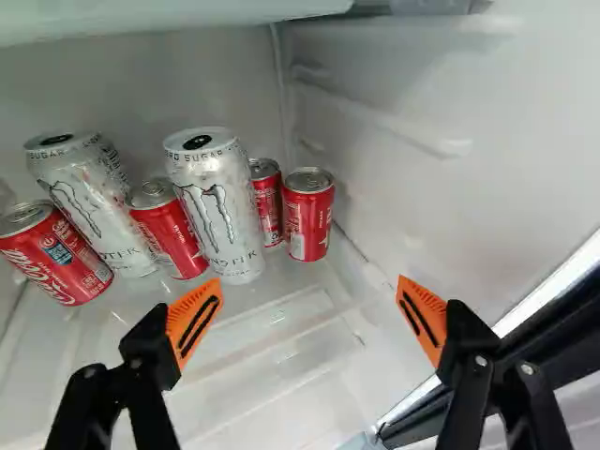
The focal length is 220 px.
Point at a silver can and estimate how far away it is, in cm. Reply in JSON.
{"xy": [207, 161], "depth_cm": 16.5}
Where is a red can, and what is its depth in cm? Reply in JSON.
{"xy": [309, 187], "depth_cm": 22.5}
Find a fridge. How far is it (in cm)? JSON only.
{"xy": [448, 112], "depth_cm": 14.3}
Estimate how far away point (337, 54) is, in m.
0.218
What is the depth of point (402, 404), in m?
0.331
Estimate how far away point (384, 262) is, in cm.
25.5
